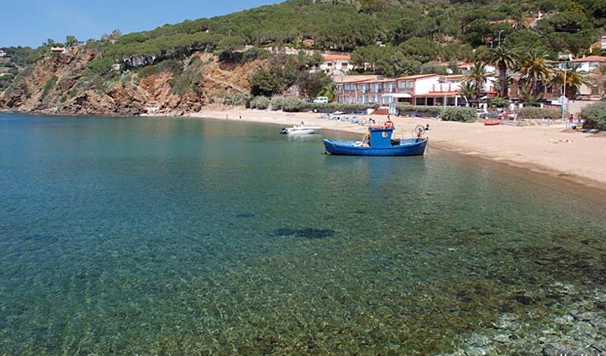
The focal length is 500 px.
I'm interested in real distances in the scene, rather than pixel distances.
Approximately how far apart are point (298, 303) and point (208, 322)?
201cm

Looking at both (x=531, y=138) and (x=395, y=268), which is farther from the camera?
(x=531, y=138)

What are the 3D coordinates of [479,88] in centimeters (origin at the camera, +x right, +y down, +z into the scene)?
(2456, -1252, 6914)

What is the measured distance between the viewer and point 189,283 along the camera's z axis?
40.2 feet

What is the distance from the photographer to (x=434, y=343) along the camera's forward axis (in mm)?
9245

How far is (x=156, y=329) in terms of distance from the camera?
32.4ft

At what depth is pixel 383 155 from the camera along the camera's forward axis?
123 ft

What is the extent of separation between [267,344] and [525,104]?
198 ft

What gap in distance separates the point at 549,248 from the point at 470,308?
5.62 m

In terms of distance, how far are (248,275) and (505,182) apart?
1752cm

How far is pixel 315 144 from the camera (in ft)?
154

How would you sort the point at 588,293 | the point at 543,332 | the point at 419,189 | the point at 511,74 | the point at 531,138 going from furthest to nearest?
the point at 511,74 > the point at 531,138 > the point at 419,189 > the point at 588,293 > the point at 543,332

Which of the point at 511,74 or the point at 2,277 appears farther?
the point at 511,74

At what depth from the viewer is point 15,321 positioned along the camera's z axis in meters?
10.3

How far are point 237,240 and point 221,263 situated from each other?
230cm

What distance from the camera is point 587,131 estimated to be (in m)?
38.5

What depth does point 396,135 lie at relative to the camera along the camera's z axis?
49227 millimetres

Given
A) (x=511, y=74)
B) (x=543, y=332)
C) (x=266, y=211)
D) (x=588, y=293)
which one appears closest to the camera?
(x=543, y=332)

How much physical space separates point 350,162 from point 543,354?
26359mm

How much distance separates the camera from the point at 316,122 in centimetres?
7270

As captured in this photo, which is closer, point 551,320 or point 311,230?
point 551,320

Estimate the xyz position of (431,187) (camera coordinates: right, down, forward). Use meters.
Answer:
(6.34, 0.49, 24.66)

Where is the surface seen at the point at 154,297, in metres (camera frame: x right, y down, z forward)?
(-3.38, 2.72, 11.41)
